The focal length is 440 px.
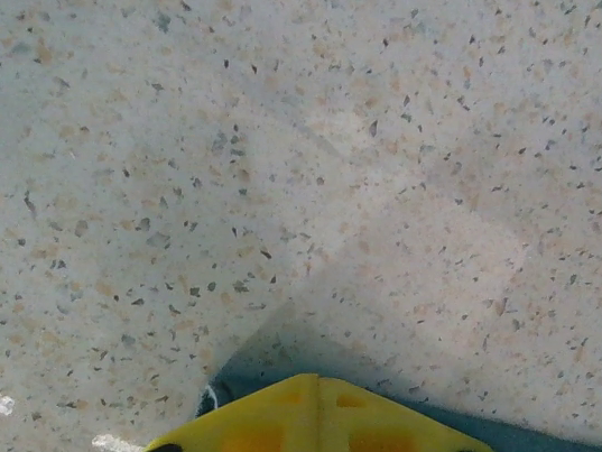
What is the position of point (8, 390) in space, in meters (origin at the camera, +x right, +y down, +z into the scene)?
(-0.075, 0.042, 0.111)

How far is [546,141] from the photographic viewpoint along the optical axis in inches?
5.38

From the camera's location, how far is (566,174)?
0.460 feet

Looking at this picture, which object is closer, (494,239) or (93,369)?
(93,369)

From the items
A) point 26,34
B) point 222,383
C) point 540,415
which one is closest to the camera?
point 26,34

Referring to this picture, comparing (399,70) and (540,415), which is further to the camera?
(540,415)

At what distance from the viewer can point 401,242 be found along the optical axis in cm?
13.0

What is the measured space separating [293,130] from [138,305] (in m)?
0.062

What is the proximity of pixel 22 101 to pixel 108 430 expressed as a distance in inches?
3.42

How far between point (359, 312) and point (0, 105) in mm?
106

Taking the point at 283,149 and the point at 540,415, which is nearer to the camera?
the point at 283,149

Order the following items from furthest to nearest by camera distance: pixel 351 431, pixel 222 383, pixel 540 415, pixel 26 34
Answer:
pixel 540 415
pixel 222 383
pixel 26 34
pixel 351 431

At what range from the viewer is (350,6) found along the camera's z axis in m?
0.117

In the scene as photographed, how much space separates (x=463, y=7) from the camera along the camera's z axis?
0.408 feet

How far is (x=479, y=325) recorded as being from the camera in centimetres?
14.1

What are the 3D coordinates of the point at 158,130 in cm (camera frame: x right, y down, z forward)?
(-3.6, -2.4, 11.1)

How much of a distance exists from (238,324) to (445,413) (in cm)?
7.8

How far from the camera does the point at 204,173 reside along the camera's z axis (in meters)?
0.115

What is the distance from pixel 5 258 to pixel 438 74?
0.408 ft

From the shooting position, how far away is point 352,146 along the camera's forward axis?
0.123m

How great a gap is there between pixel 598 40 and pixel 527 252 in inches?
2.75

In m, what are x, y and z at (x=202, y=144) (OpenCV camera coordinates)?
(-0.025, -0.021, 0.113)

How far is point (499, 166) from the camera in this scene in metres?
0.134
